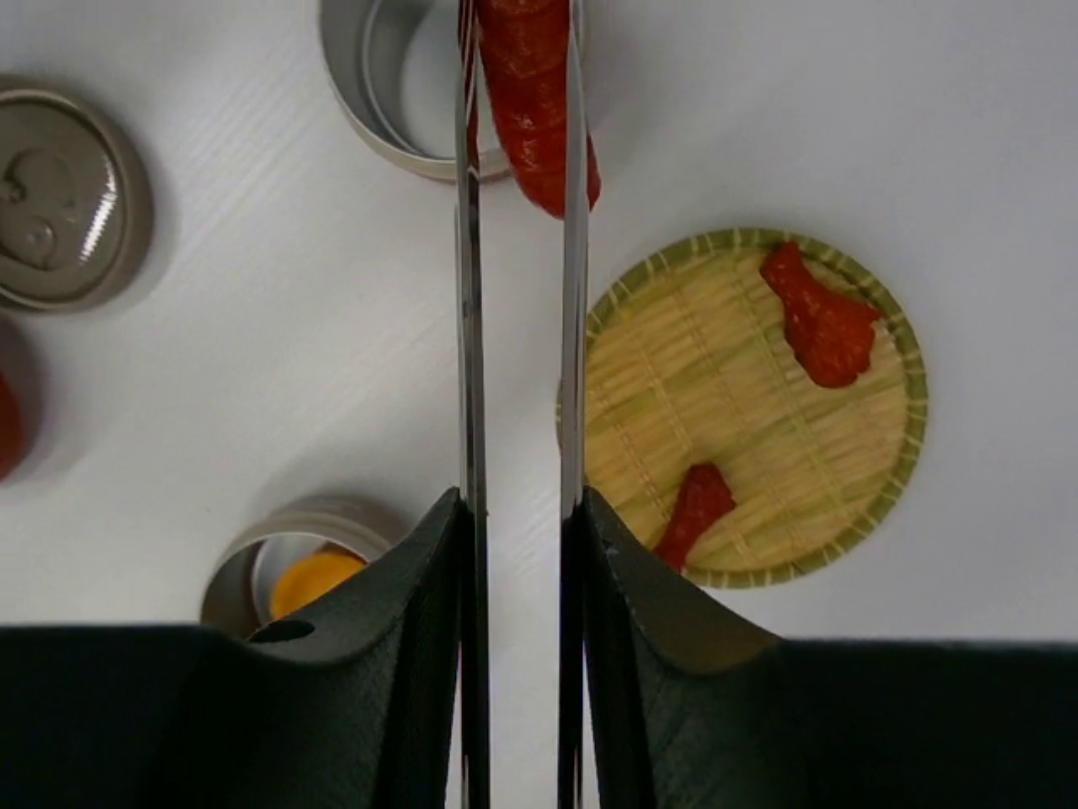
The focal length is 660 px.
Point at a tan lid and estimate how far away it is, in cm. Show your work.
Pixel: (76, 203)
Edges: (76, 98), (76, 307)
Span in the image = 307 - 98 = 209 px
Real span ≈ 10.3 cm
Depth = focal length × real span / span in the image = 660 × 10.3 / 209 = 32.5 cm
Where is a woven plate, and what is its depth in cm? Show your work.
Pixel: (698, 380)
Edges: (756, 230), (756, 585)
Span in the image = 585 - 230 = 355 px
Real span ≈ 17.5 cm
Depth = focal length × real span / span in the image = 660 × 17.5 / 355 = 32.5 cm
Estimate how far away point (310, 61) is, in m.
0.319
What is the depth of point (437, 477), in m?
0.356
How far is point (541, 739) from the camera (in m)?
0.382
